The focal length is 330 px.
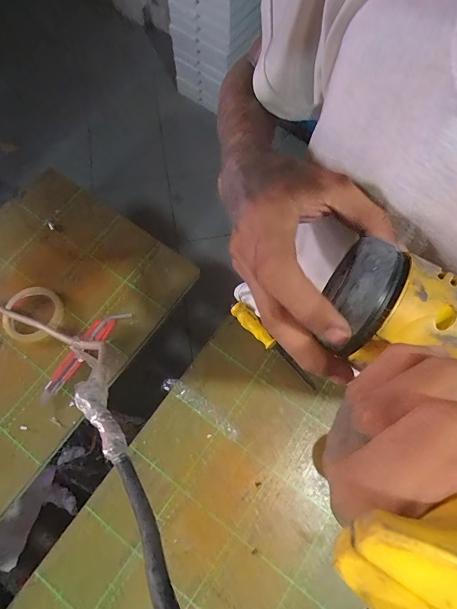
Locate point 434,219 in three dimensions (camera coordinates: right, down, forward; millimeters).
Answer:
(120, -49, 195)

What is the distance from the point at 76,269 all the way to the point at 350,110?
53.8cm

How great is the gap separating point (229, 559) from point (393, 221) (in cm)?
50.8

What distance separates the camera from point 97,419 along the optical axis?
6.77 inches

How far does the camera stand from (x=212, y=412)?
1.772 feet

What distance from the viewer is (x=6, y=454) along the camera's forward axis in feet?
1.681

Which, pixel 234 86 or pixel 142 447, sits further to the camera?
pixel 142 447

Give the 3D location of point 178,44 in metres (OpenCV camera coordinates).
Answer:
(-0.241, -1.263, 1.618)

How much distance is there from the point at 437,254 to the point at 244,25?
180.6cm

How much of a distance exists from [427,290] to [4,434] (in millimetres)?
620

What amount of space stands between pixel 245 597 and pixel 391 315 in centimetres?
50.7

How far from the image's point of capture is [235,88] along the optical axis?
1.140 ft

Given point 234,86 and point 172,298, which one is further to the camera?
point 172,298

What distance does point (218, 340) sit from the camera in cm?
57.5

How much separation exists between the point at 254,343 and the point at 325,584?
355 mm

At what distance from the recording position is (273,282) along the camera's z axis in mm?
160

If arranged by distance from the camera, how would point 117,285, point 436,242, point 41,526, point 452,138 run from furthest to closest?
point 41,526 > point 117,285 > point 436,242 > point 452,138

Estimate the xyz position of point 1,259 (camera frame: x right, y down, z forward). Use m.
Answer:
(-0.423, -0.083, 0.621)

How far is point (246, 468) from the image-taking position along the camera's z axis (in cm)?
51.7

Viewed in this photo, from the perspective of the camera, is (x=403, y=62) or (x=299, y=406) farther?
(x=299, y=406)

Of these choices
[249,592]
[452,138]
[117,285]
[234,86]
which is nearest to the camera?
[452,138]

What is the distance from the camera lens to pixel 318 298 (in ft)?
0.518

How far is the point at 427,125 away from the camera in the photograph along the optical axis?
18.1 centimetres
